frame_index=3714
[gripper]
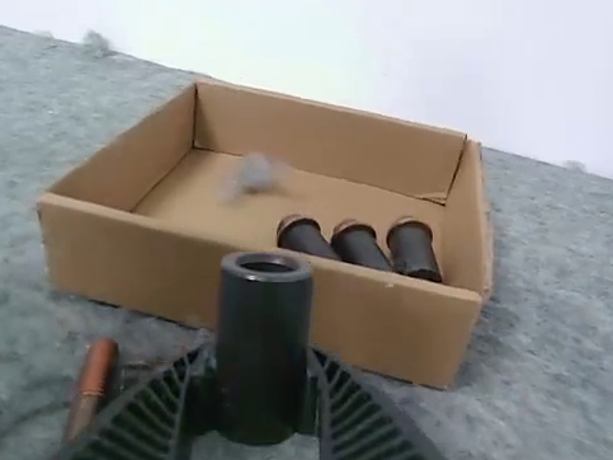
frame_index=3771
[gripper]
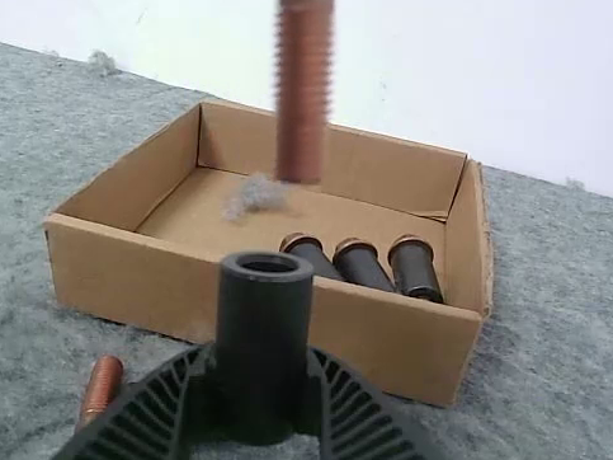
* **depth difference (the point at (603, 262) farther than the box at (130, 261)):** 10.7 cm
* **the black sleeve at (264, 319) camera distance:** 10.7 cm
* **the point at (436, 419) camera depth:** 19.9 cm
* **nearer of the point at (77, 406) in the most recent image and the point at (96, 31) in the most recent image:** The point at (77, 406) in the most recent image
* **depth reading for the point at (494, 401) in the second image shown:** 21.0 cm
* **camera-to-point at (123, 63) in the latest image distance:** 52.4 cm
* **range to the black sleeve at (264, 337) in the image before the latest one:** 10.7 cm
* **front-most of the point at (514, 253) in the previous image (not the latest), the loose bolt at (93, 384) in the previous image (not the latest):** The loose bolt at (93, 384) in the previous image (not the latest)
